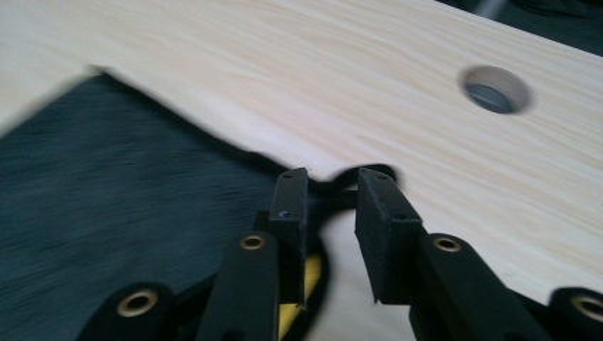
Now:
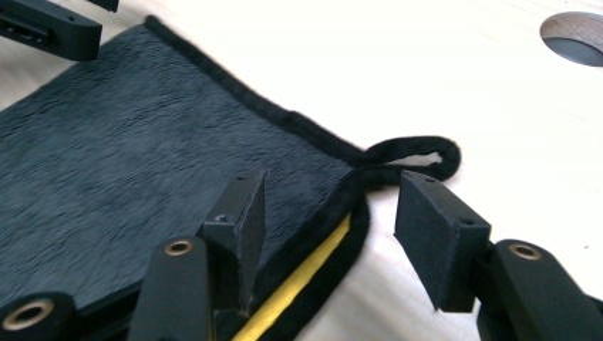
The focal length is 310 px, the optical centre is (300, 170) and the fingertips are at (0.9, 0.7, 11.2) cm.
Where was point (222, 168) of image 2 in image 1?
[194, 211]
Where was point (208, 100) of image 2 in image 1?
[171, 145]
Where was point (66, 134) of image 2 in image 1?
[19, 191]
